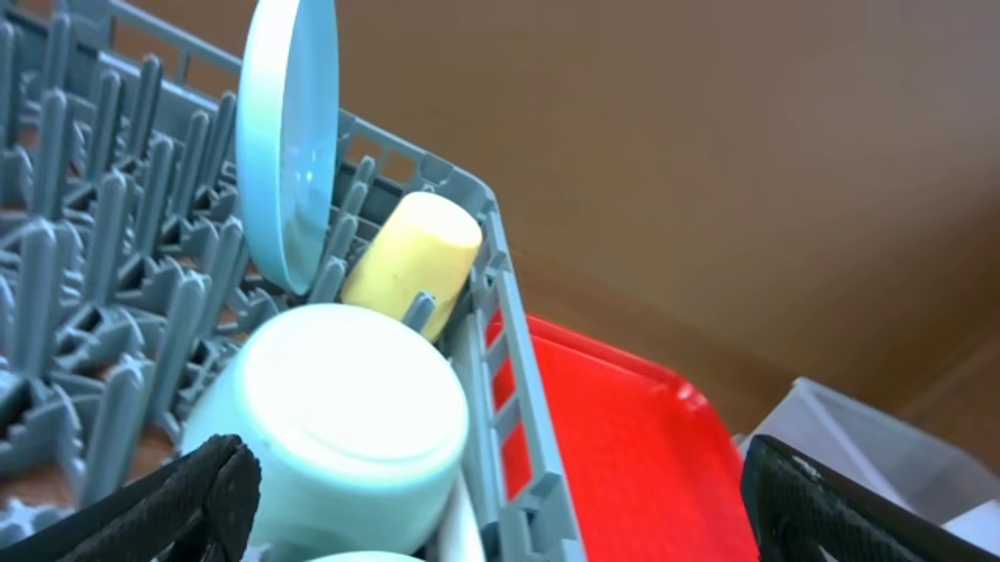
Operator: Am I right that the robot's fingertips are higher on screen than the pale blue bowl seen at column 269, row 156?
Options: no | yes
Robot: no
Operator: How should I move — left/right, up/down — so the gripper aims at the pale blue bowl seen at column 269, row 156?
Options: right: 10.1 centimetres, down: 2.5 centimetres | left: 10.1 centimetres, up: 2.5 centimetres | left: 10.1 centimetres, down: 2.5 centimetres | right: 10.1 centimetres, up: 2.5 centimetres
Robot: left: 10.1 centimetres, up: 2.5 centimetres
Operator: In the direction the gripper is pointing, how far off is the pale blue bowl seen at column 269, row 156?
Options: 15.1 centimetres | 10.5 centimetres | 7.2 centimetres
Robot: 15.1 centimetres
